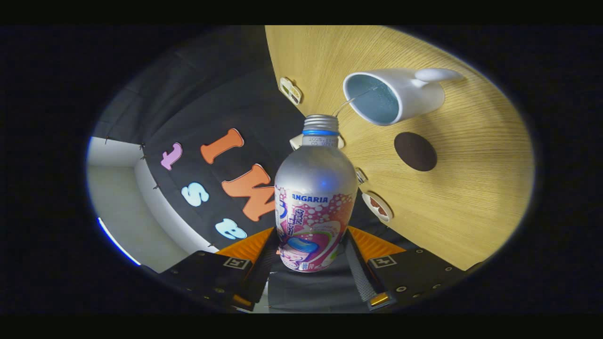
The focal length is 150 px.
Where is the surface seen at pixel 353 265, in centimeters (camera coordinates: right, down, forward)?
(3.5, 7.5, 9.0)

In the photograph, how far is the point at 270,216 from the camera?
85.6cm

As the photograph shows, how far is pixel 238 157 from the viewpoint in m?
0.776

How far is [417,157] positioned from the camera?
0.188m

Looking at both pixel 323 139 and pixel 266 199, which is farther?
pixel 266 199

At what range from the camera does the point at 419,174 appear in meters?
0.206

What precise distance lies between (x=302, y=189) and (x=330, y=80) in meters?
0.283

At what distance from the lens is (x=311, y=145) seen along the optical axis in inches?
4.25

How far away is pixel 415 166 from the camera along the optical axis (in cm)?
20.4

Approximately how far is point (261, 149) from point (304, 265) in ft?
2.457

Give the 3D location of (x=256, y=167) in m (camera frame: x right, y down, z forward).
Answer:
(-0.254, -0.051, 0.790)

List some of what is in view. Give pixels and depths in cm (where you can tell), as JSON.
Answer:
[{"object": "wooden table", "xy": [466, 197]}, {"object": "white cup", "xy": [393, 96]}, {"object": "dark round coaster", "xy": [415, 151], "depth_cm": 18.4}]

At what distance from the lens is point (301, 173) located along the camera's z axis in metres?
0.097

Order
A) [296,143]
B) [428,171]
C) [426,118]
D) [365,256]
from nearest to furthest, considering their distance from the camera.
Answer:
[365,256] < [426,118] < [428,171] < [296,143]

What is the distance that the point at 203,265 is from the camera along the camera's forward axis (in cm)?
6.0

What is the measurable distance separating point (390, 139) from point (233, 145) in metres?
0.761

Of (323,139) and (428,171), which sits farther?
(428,171)

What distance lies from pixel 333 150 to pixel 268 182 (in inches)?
29.26
